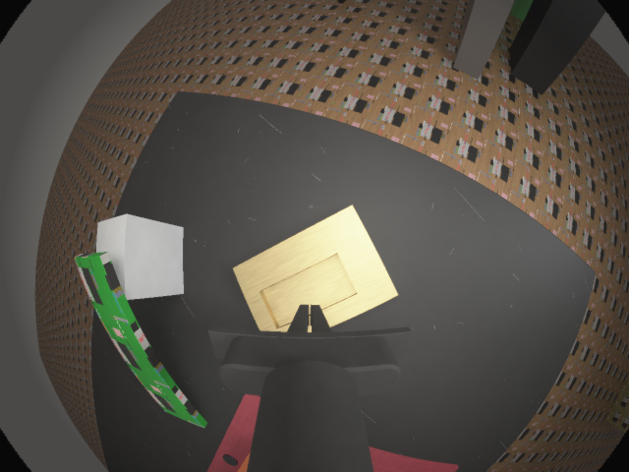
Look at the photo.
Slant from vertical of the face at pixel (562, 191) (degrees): 90
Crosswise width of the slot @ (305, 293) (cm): 3.9
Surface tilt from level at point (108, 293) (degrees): 24
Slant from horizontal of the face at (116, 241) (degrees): 0
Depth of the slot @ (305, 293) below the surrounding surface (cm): 0.8
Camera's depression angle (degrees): 77
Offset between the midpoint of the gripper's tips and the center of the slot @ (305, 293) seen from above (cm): 1.3
